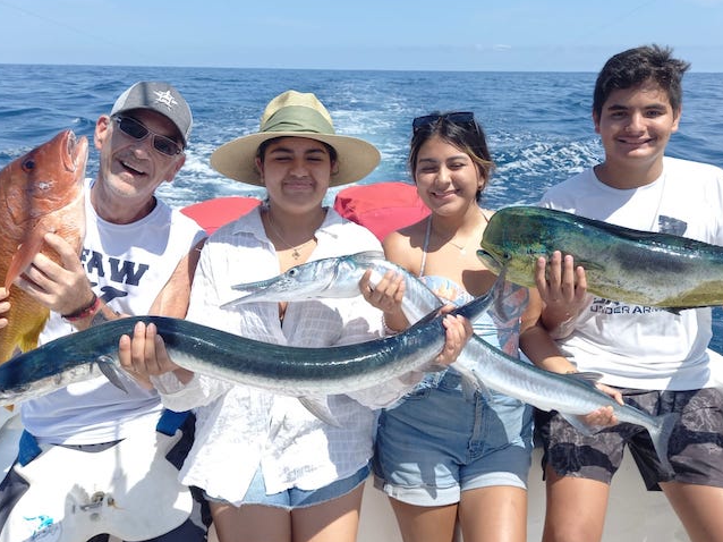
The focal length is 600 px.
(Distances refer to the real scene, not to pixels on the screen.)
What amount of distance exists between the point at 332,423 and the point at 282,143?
3.97 ft

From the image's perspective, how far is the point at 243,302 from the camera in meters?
2.29

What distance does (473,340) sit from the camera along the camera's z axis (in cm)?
234

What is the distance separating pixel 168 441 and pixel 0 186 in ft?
4.15

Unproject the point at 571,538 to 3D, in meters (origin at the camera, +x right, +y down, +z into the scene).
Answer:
(0.88, 1.12, 2.49)

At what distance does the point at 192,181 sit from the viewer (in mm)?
10282

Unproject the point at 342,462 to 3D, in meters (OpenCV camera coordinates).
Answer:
(-0.08, 0.80, 2.53)

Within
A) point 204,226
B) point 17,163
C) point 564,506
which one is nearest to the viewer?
point 17,163

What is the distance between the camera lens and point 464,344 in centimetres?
227

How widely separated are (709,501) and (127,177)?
2.90m

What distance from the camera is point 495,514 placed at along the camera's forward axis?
246 centimetres

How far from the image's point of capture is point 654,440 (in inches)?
99.1

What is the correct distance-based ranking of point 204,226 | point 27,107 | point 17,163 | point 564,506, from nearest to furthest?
point 17,163 < point 564,506 < point 204,226 < point 27,107

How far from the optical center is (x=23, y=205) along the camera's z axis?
2134 millimetres

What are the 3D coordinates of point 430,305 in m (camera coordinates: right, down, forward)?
(0.28, 0.14, 2.41)

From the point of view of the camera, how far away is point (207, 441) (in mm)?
2478

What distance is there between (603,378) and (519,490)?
2.24 ft

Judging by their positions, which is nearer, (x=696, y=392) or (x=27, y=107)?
(x=696, y=392)

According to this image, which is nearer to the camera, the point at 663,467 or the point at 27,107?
the point at 663,467

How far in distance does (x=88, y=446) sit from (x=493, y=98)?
2662cm

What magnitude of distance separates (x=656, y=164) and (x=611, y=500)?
169 centimetres

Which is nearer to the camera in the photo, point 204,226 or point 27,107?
point 204,226

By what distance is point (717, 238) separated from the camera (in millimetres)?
2842
